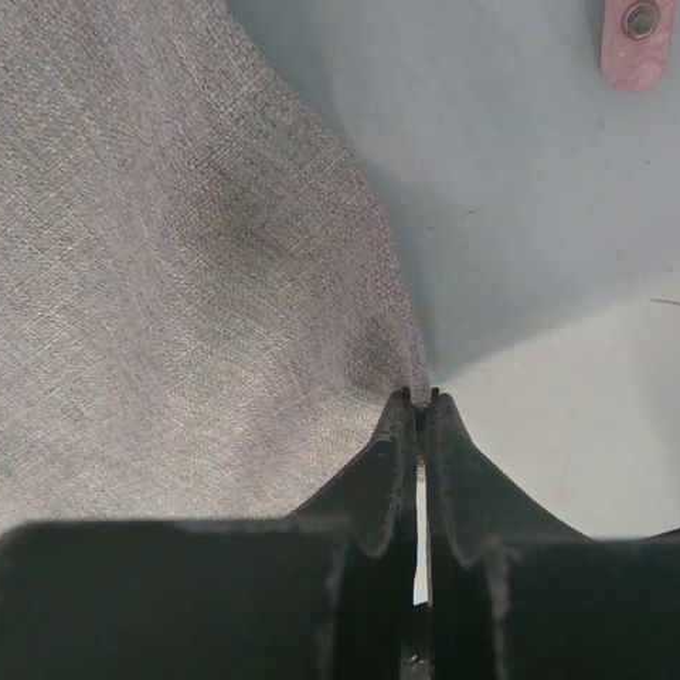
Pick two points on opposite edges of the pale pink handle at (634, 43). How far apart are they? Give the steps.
Real span ~ 1.2 cm
Edge pixels: (603, 41), (669, 47)
Apparent span = sqrt((669 - 603)**2 + (47 - 41)**2) = 66 px
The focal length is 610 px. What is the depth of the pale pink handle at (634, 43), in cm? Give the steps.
Depth = focal length * real span / apparent span = 610 * 1.2 / 66 = 11.1 cm
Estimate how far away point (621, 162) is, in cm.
12.4
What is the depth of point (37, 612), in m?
0.031
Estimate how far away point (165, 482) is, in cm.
18.4
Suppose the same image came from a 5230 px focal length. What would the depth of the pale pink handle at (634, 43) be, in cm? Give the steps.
Depth = focal length * real span / apparent span = 5230 * 1.2 / 66 = 95.1 cm
